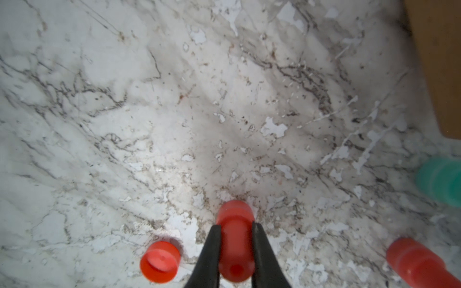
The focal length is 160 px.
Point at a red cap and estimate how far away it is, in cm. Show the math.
Pixel: (159, 265)
Edge pixels: (142, 257), (178, 267)
Span in the image = sqrt((178 - 142)^2 + (267 - 257)^2) = 37 px
Actual span: about 2.6 cm
Distance from the camera = focal length * actual span / span in the image = 160 * 2.6 / 37 = 11.2 cm
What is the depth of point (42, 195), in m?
0.11
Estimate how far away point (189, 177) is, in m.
0.11
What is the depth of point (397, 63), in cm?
9.6
